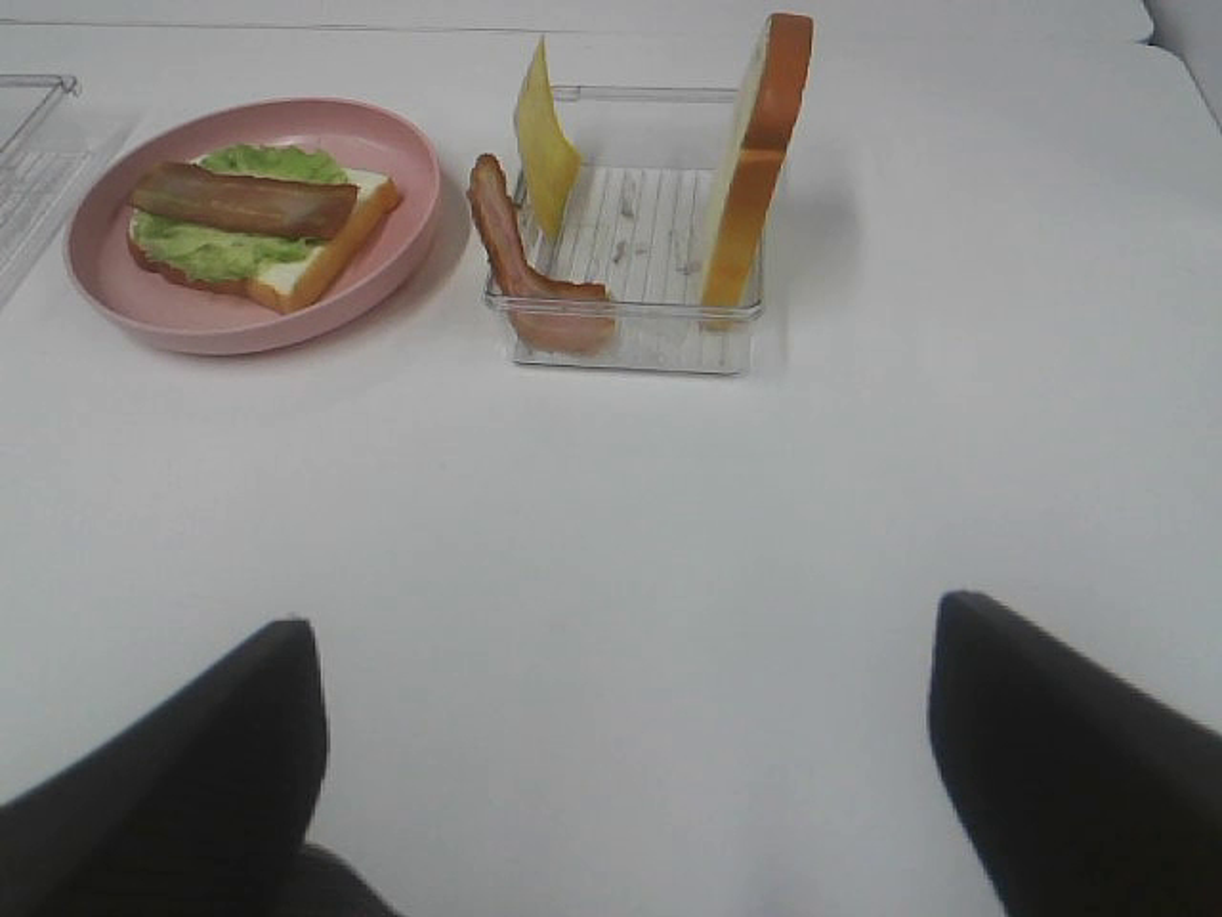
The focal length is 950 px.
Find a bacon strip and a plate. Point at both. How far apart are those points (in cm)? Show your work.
Bacon strip: at (188, 191), depth ≈ 54.2 cm
Plate: at (172, 316), depth ≈ 51.3 cm
Offset across the image ≈ 7.3 cm
Depth offset = 54.2 − 51.3 = 2.9 cm
Total distance = √(offset across the image² + depth offset²) = √(7.3² + 2.9²) = 7.9 cm
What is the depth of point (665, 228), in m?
0.555
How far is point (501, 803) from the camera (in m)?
0.348
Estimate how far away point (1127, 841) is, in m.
0.080
